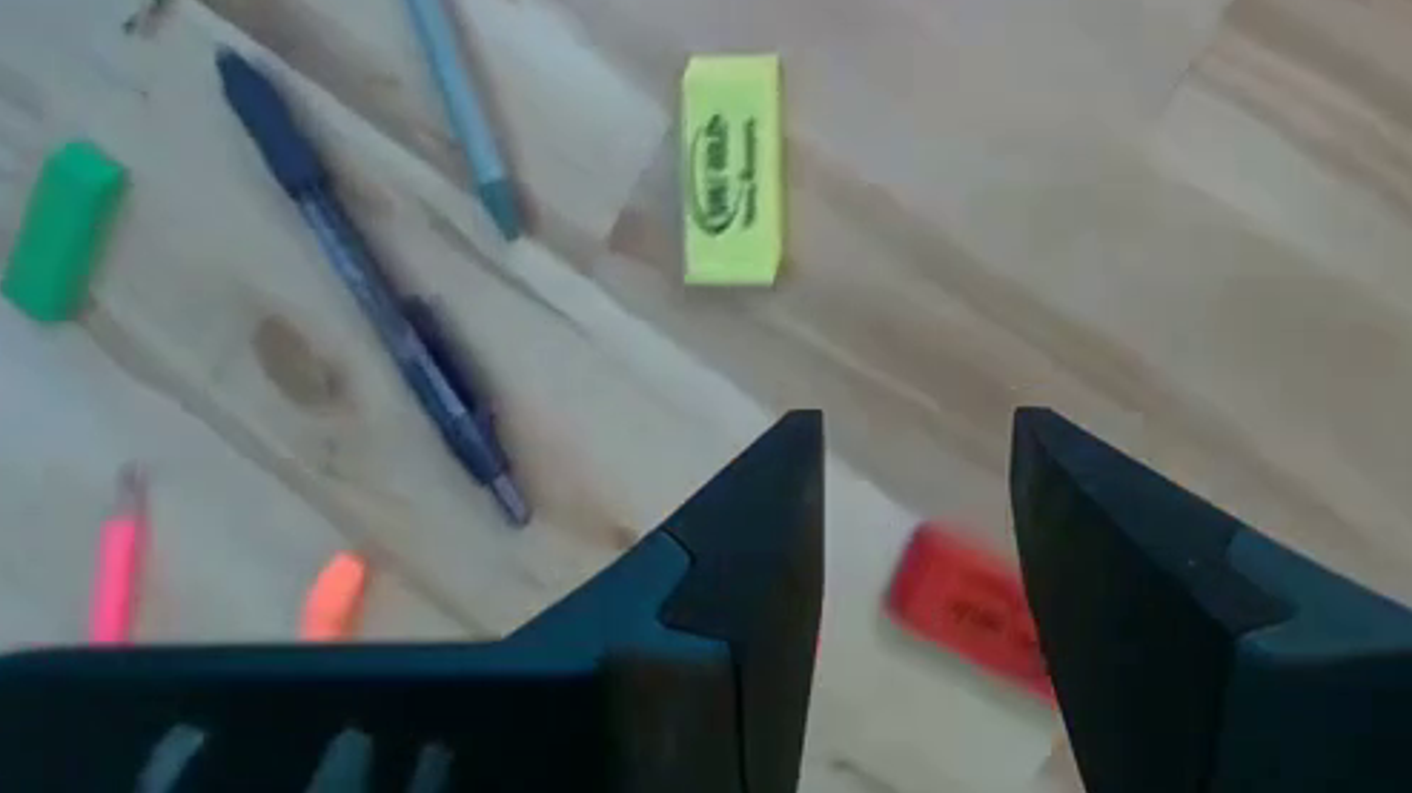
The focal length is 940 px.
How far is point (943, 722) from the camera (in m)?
0.20
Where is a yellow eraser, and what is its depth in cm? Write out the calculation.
Pixel: (731, 170)
Edge pixels: (730, 56), (735, 285)
Apparent size = sqrt((735 - 730)^2 + (285 - 56)^2) = 229 px
Real size ≈ 5.0 cm
Distance = focal length * real size / apparent size = 940 * 5.0 / 229 = 20.5 cm
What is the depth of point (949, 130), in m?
0.19
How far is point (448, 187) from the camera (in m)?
0.23
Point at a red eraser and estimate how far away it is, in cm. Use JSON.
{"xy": [972, 611], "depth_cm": 19.4}
